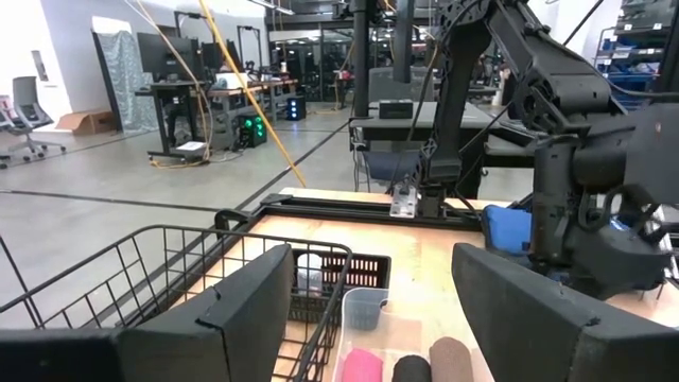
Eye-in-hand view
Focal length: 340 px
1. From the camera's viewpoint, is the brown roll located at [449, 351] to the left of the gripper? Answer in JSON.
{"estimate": false}
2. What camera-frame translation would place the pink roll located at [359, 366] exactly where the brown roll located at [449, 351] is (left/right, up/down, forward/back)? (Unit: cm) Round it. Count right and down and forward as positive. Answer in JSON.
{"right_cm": 9, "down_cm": -1, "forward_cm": 1}
